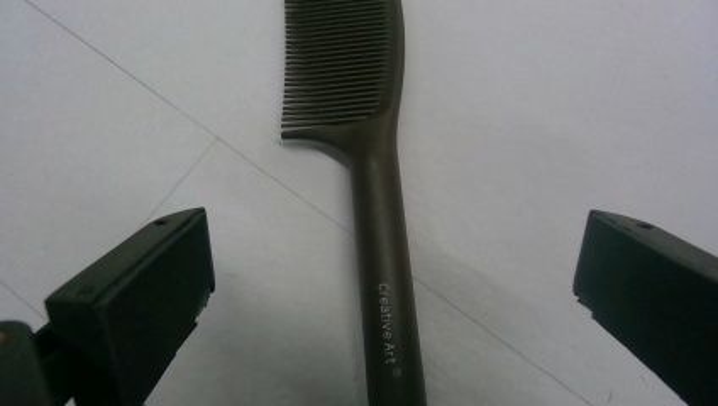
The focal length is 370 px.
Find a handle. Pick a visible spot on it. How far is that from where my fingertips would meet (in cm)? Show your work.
Where the fingertips would meet: pixel (387, 231), depth ≈ 11.2 cm
Handle: pixel (392, 351), depth ≈ 12.3 cm
Forward = object depth − fingertip depth = 12.3 − 11.2 = 1.1 cm
Right of the fingertips ≈ 0.3 cm
Down from the fingertips ≈ 4.1 cm
Distance = √(forward² + right² + down²) = √(1.1² + 0.3² + 4.1²) = 4.3 cm
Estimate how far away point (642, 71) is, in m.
0.16
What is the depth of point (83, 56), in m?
0.16
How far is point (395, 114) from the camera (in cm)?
15.0
